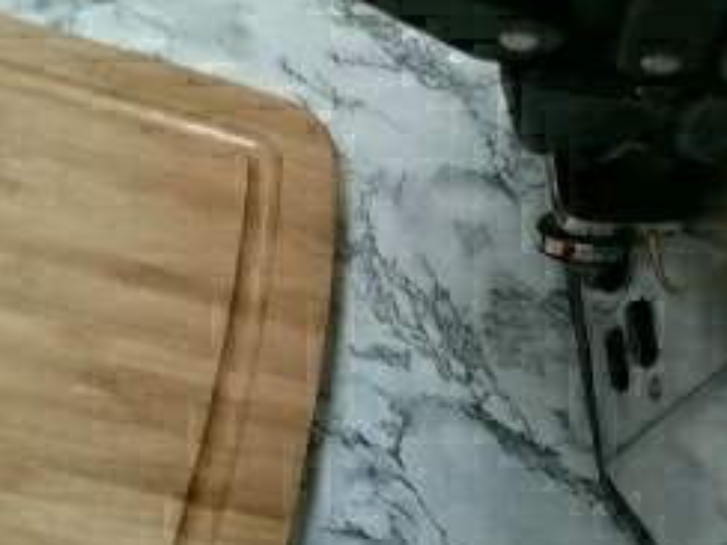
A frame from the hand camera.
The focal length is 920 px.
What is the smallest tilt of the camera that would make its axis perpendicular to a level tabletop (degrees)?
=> Approximately 29 degrees.
